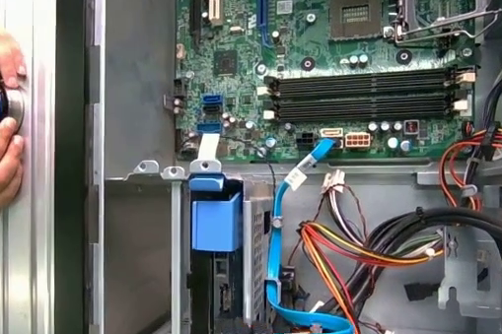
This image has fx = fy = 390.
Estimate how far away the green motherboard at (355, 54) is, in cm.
31.8
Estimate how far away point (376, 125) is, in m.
0.304
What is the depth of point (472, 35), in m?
0.277
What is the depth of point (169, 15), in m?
0.354
